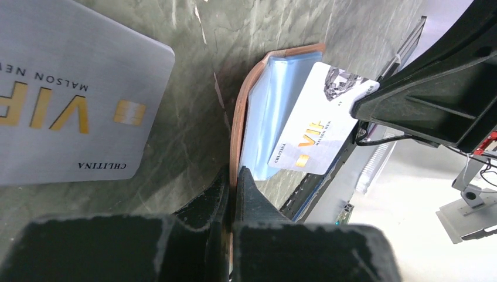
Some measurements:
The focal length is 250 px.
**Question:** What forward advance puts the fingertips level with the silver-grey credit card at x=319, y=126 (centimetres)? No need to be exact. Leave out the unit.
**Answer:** 5

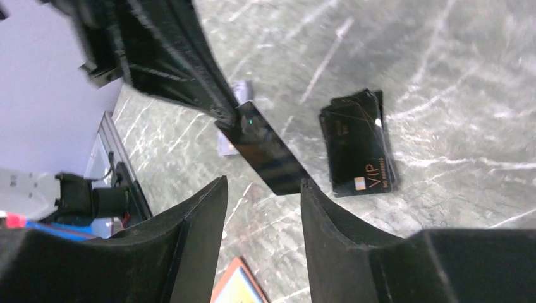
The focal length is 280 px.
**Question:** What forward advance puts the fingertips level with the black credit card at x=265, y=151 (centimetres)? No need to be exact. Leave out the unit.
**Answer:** 5

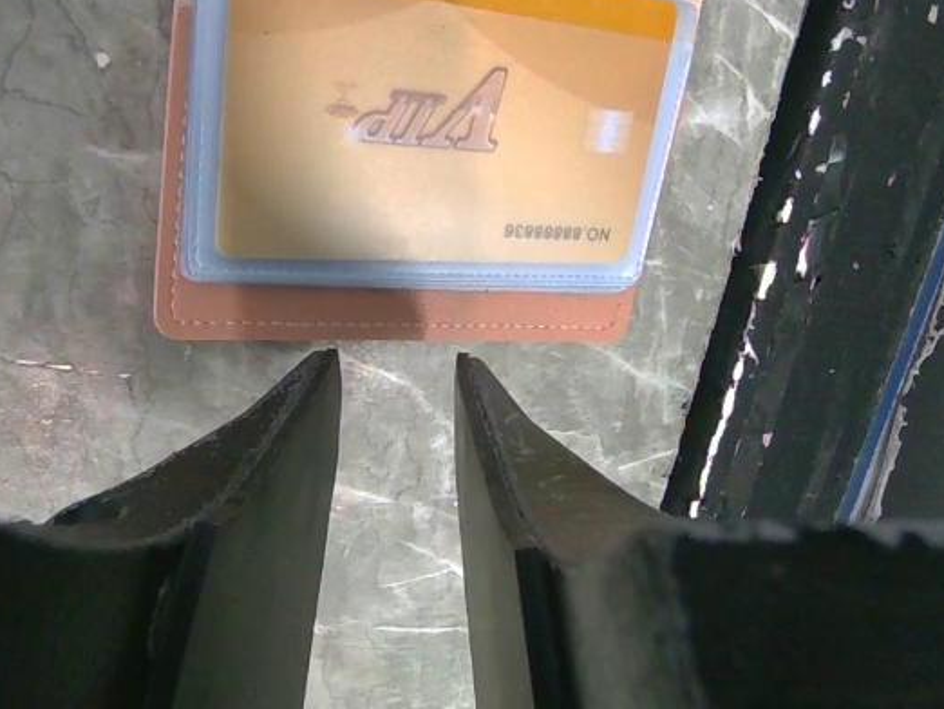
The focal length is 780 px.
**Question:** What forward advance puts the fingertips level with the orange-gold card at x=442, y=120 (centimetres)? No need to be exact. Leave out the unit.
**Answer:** 3

